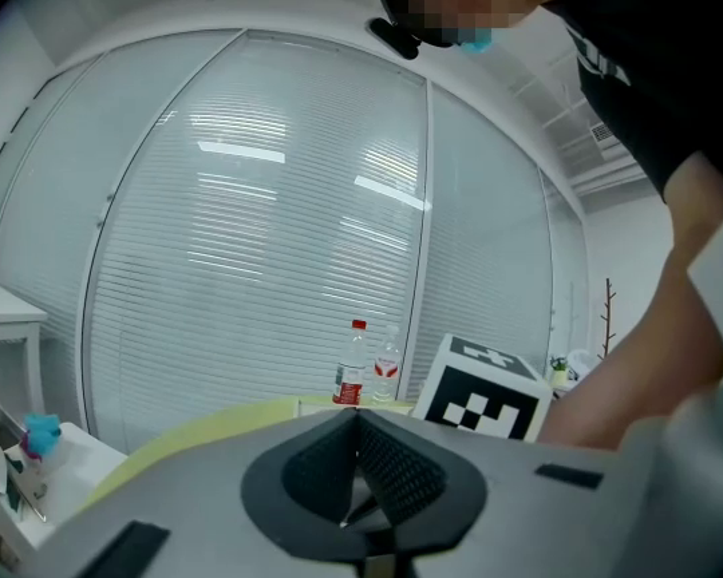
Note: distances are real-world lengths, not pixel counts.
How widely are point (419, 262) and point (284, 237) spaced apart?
0.456 metres

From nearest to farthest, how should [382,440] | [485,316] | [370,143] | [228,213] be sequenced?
[382,440], [228,213], [370,143], [485,316]

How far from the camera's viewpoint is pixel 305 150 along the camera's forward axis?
2.042ft

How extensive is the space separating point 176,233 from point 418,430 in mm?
729

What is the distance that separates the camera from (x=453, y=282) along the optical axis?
0.765 m

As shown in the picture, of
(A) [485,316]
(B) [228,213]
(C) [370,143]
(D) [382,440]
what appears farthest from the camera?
(A) [485,316]

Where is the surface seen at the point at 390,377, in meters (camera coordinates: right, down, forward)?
(0.069, 0.209, 0.443)

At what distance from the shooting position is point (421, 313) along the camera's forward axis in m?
0.701

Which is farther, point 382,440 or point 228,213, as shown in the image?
point 228,213

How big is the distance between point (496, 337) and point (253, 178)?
3.769 ft

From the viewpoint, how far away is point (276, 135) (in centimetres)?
59.2

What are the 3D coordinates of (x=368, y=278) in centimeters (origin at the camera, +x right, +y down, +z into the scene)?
(2.4, -3.3, 65.1)

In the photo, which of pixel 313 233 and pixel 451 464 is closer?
pixel 451 464

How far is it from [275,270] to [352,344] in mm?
315

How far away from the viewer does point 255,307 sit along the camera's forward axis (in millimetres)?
529

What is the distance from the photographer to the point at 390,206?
0.706 meters

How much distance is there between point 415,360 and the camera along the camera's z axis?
2.215 feet

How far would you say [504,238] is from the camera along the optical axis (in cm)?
91.1

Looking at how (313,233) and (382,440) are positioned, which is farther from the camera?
(313,233)

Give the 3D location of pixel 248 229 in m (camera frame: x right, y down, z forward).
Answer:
(-0.330, -0.181, 0.541)

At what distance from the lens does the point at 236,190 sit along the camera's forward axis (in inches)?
21.07

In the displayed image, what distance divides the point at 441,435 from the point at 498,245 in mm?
1081

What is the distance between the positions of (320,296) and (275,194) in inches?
13.78
